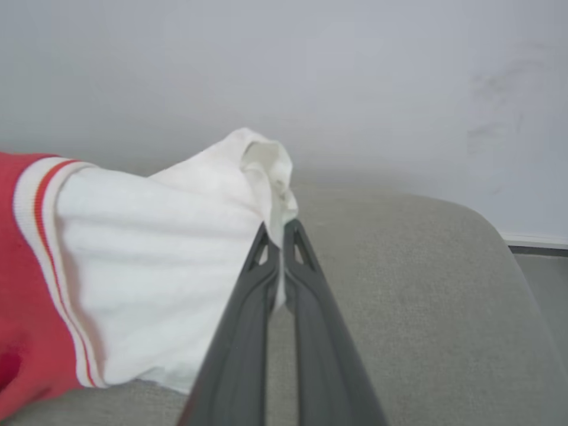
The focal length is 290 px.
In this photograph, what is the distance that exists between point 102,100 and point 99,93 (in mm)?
13

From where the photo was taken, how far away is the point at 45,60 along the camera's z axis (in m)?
0.403

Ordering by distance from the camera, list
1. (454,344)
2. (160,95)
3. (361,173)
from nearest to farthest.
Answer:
(454,344)
(160,95)
(361,173)

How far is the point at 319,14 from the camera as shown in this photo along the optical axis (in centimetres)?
36.4

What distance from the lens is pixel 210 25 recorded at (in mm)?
373

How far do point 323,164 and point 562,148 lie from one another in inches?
17.36

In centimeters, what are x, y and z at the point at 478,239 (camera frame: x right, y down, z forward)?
(26.6, 3.6, 39.4)

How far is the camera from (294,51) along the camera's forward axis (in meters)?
0.399

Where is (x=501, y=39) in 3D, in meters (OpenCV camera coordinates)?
(0.296, -0.237, 0.381)

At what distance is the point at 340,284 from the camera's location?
12.54 inches

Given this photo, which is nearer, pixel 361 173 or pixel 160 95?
pixel 160 95

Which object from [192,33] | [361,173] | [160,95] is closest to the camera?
[192,33]

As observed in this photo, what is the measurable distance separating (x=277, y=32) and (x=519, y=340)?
0.467 meters

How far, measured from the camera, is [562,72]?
16.22 inches

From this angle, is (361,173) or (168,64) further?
(361,173)

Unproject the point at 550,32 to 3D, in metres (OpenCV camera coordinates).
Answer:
(0.361, -0.245, 0.371)

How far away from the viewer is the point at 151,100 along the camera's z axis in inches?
17.94

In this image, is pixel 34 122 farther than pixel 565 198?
No

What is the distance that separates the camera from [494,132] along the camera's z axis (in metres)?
0.497

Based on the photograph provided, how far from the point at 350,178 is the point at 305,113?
18.1cm

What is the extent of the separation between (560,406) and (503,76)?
1.393 feet

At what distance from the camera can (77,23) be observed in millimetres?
367

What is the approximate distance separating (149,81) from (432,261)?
472 mm
